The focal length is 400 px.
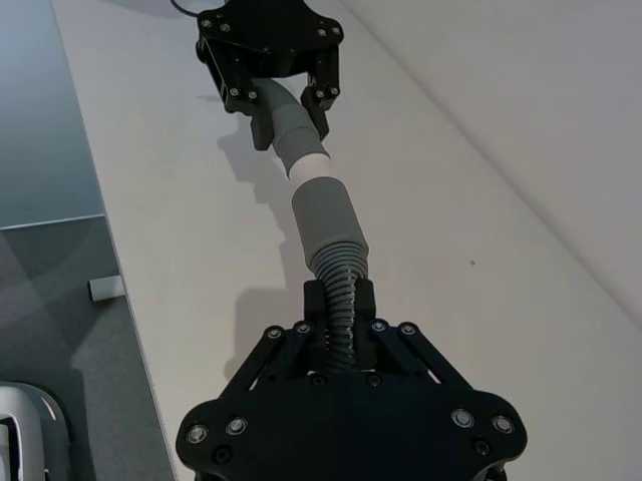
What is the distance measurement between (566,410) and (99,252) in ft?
3.25

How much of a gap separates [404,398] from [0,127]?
37.83 inches

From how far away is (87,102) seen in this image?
1.266 feet

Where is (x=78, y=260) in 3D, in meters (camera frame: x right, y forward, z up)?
(-0.583, 0.934, -0.047)

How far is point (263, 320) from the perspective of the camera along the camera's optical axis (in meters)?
0.30

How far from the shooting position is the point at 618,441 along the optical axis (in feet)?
1.00

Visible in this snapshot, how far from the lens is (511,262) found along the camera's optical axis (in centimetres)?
39.3

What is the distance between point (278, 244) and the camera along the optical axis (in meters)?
0.34

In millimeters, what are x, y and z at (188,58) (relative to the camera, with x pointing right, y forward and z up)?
(-160, 464, 216)

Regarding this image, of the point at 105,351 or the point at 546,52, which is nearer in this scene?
the point at 546,52

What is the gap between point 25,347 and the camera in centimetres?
79.9

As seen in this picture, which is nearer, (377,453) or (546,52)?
(377,453)

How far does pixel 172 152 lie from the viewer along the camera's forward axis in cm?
37.3

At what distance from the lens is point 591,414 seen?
31.3 centimetres

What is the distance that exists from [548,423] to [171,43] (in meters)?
0.55

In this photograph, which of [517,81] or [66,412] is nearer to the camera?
[517,81]

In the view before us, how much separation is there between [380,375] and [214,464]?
0.05 metres

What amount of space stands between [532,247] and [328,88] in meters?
0.29

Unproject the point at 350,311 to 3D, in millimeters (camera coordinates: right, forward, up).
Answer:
(11, 162, -29)

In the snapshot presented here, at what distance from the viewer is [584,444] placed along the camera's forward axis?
296mm

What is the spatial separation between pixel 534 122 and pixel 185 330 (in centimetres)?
43.7

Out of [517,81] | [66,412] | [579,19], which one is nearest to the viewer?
[579,19]

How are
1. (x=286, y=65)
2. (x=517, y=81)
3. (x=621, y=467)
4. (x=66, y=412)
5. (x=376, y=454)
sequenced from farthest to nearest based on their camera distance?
(x=66, y=412), (x=517, y=81), (x=621, y=467), (x=286, y=65), (x=376, y=454)
